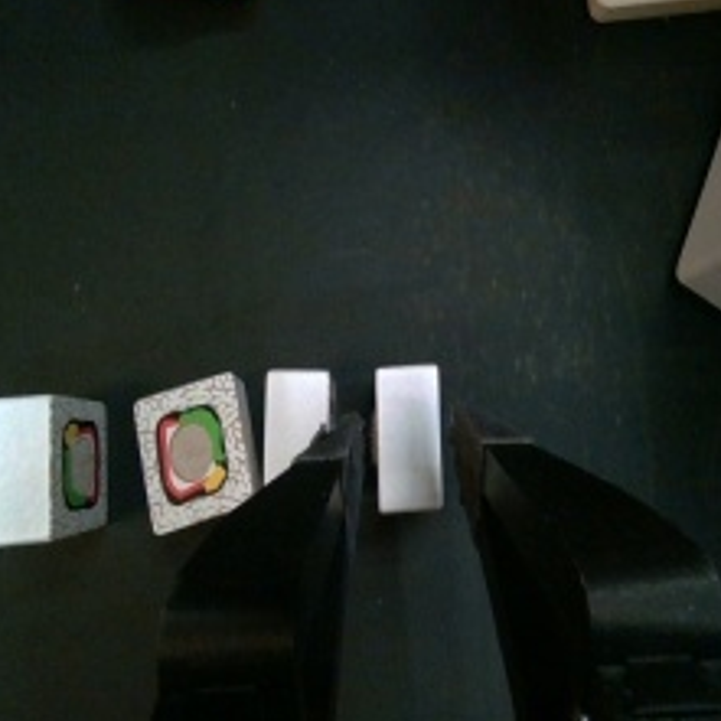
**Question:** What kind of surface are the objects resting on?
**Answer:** A dark, nearly black flat surface.

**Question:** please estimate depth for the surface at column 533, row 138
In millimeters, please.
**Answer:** 220 mm

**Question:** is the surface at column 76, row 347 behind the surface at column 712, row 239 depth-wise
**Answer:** yes

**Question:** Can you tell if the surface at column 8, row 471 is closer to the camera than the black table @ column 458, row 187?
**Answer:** yes

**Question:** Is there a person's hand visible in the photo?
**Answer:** No, there isn't.

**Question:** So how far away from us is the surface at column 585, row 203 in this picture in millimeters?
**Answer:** 217 mm

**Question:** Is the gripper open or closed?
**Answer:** The gripper is partly open, with its two fingers on either side of a white block.

